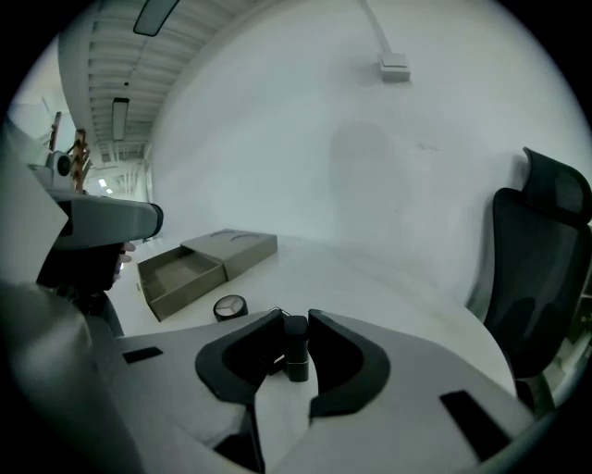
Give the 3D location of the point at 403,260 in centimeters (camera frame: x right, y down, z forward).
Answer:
(33.9, 6.6, 37.2)

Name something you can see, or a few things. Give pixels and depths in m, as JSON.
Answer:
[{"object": "round compact", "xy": [229, 307], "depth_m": 0.173}, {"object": "black makeup tube", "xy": [296, 357], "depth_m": 0.092}, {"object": "box", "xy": [199, 265], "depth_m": 0.315}]

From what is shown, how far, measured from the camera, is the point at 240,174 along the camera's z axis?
0.593m

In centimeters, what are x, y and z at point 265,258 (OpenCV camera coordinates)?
(-8.1, 5.1, 36.1)

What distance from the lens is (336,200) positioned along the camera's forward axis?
0.427m

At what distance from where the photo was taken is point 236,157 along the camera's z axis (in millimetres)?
576

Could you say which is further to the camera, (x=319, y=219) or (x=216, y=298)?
(x=319, y=219)

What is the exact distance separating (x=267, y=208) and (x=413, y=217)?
0.517 m

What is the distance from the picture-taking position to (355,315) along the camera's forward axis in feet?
0.608

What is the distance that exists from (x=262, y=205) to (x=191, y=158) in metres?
0.768

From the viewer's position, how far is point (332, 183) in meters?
0.418

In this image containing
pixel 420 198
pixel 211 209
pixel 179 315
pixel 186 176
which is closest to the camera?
pixel 179 315

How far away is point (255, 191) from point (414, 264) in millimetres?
655

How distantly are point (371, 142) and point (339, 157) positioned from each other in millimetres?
105

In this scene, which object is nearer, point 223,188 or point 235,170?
point 235,170

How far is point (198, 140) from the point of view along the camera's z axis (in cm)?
69.4

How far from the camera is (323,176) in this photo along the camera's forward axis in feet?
1.391

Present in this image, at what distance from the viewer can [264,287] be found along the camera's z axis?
0.252 meters
